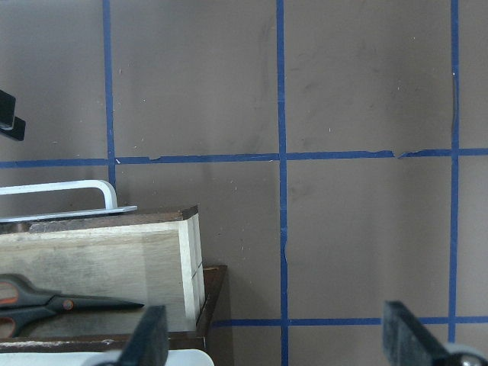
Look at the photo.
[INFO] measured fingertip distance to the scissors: 35.0 cm
